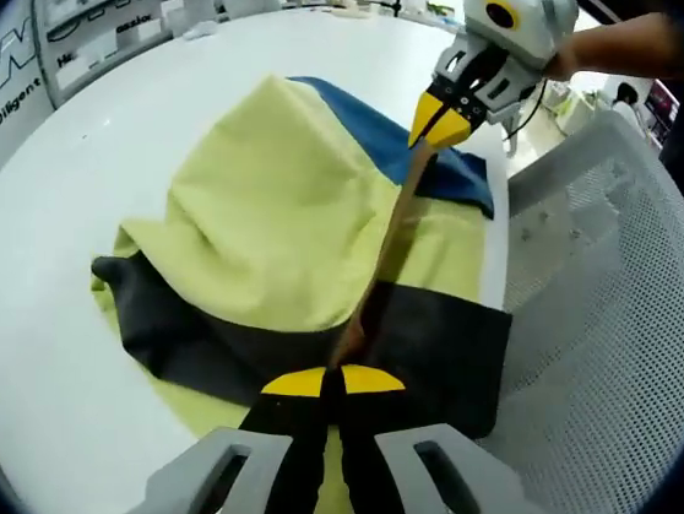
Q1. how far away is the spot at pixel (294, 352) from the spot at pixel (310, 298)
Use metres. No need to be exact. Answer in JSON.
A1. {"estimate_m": 0.03}

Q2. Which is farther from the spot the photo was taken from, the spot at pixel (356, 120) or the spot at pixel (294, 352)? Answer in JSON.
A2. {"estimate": "spot at pixel (356, 120)"}

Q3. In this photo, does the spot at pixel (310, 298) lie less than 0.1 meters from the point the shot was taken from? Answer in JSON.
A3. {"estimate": false}

